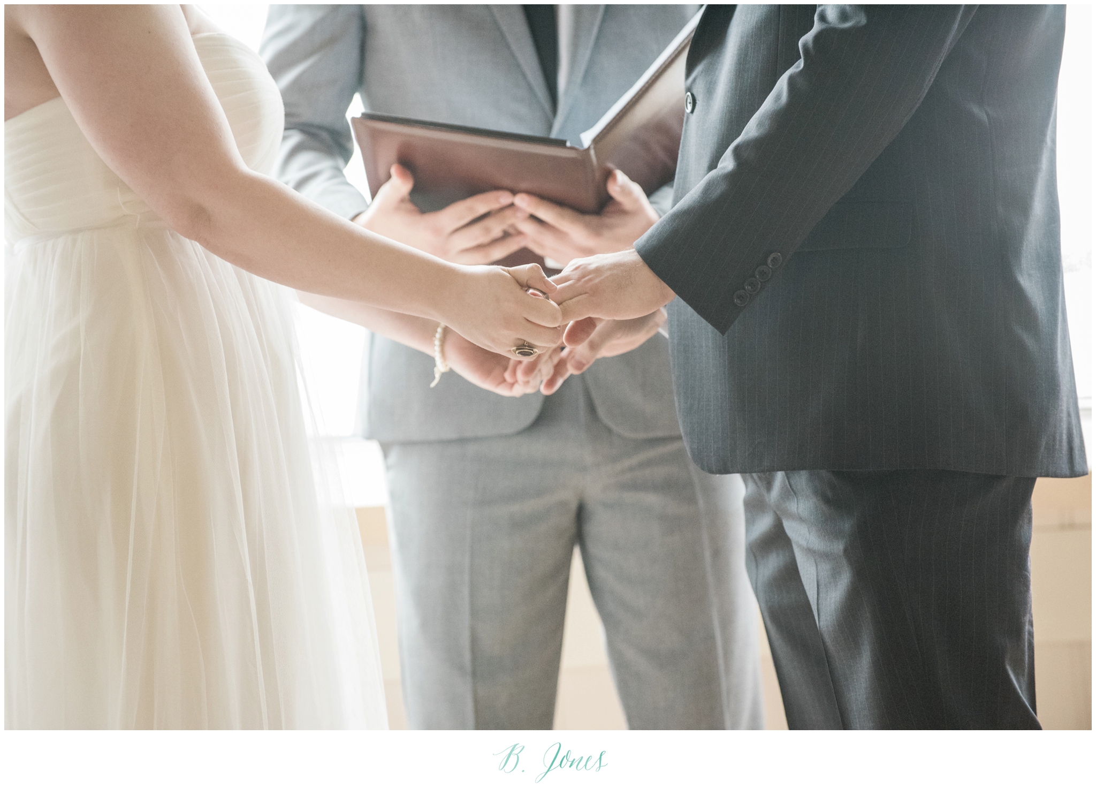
Input: The brown leather folder at column 539, row 158 is how far from the camera (cm)? Digits only.
Output: 110.4
Input: Distance, the brown leather folder at column 539, row 158 to pixel column 1025, row 0 (cm)? Digits only.
Output: 48.2
Input: Which has the larger depth value, pixel column 223, row 360 or pixel column 1060, row 624?
Output: pixel column 1060, row 624
Input: Given 40 cm, is pixel column 1025, row 0 nearer the camera than that? Reply YES or NO.
Output: NO.
